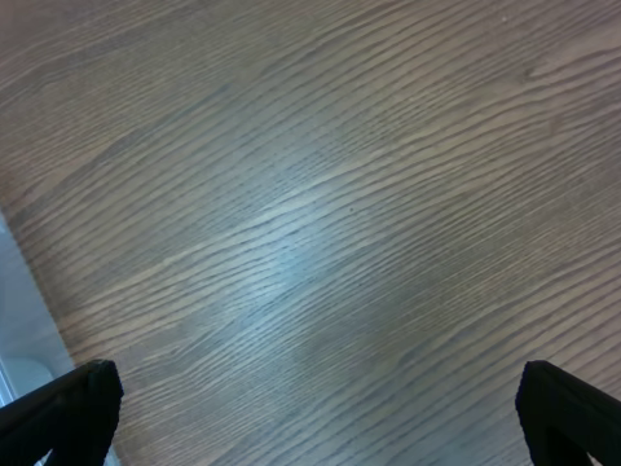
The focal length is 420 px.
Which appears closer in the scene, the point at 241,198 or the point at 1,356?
the point at 1,356

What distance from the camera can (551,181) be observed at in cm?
36.2

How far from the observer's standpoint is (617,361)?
0.342 meters

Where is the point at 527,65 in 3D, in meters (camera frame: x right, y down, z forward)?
(0.197, -0.152, 0.376)

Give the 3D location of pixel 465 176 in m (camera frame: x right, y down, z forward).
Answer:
(0.135, -0.049, 0.366)

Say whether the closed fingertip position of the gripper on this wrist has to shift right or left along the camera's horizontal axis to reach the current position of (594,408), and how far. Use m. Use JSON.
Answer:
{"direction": "right", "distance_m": 0.048}

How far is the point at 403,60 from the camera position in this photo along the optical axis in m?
0.381

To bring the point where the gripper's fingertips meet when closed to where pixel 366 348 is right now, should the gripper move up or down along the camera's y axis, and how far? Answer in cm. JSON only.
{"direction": "down", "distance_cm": 6.2}

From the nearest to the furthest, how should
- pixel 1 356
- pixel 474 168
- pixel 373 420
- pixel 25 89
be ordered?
pixel 1 356
pixel 373 420
pixel 474 168
pixel 25 89

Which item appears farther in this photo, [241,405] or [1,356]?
[241,405]

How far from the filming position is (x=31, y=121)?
1.268 feet

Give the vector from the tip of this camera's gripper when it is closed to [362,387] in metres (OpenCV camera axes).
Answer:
(0.043, 0.094, 0.252)

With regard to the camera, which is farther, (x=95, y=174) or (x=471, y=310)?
(x=95, y=174)

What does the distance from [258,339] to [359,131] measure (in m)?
0.202

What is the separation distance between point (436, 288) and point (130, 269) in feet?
0.870

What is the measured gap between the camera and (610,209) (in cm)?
35.7

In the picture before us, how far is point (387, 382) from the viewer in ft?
1.138

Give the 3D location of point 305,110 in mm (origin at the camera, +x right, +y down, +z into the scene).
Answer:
(-4, -110, 378)

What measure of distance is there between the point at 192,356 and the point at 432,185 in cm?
25.3

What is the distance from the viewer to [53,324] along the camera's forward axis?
363 mm

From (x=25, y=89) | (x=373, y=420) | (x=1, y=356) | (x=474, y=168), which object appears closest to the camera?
(x=1, y=356)

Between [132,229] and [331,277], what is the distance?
0.592 ft

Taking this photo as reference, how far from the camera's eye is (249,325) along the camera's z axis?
357 millimetres

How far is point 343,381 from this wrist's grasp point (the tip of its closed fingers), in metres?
0.270

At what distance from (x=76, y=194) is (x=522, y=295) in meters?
0.399

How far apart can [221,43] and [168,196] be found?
0.151m

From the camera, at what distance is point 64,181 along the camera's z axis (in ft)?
1.241
